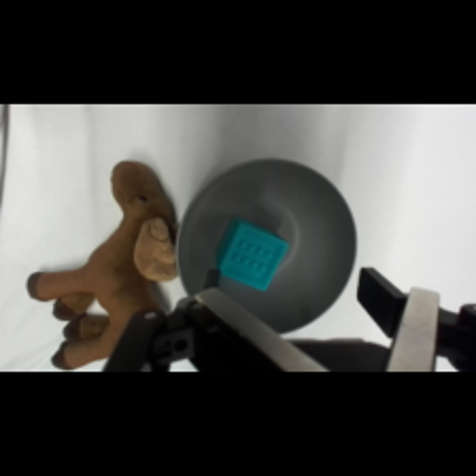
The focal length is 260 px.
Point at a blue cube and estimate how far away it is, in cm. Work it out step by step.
Location: (253, 256)
Edge pixels: (236, 282), (263, 229)
Size in the image = √((263 − 236)² + (282 − 229)²) = 59 px
Real size ≈ 5.9 cm
Depth = focal length × real size ÷ size in the image = 260 × 5.9 ÷ 59 = 26.0 cm
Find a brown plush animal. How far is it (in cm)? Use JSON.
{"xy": [111, 266], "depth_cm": 24.4}
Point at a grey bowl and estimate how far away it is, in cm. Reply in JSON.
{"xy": [309, 213], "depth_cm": 28.0}
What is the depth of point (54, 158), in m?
0.266
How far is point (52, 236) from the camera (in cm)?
28.3
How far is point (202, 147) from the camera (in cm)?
27.4
